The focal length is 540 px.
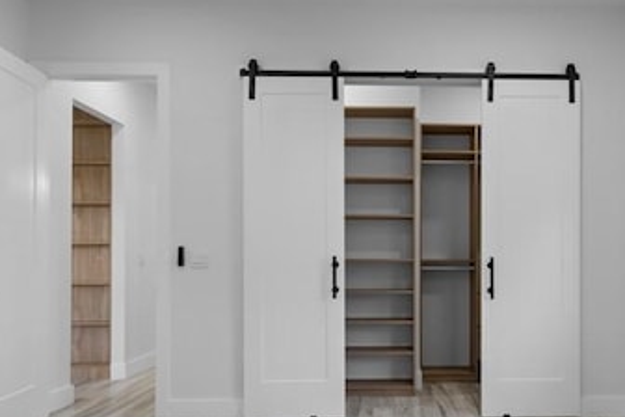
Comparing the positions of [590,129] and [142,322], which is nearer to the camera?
[590,129]

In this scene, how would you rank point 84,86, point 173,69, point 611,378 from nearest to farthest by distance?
1. point 611,378
2. point 173,69
3. point 84,86

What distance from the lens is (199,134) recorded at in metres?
3.98

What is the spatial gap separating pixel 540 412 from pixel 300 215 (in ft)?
7.01

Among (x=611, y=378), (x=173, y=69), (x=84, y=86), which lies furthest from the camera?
(x=84, y=86)

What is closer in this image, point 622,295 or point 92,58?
point 622,295

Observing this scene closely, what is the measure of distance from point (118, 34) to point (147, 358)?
3.11m

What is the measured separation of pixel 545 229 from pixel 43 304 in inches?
136

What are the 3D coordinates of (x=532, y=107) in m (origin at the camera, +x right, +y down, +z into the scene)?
(1.54, -0.70, 3.65)

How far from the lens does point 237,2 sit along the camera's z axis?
4040 mm

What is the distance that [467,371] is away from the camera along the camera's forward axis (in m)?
4.61

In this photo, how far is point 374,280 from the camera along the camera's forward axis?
4.74 m

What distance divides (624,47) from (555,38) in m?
0.49

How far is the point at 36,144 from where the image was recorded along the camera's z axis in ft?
13.1

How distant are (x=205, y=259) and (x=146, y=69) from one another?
4.42ft

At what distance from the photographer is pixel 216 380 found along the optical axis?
376cm

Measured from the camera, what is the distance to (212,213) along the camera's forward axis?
12.8ft

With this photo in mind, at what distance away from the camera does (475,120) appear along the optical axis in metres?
5.03

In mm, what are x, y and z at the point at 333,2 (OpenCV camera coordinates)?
(180, -1392, 3925)

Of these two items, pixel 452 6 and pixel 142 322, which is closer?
pixel 452 6

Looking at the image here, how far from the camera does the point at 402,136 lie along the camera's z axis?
15.5 ft

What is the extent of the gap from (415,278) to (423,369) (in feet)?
3.26

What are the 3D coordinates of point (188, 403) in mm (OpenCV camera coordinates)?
(-819, 1333, 3749)
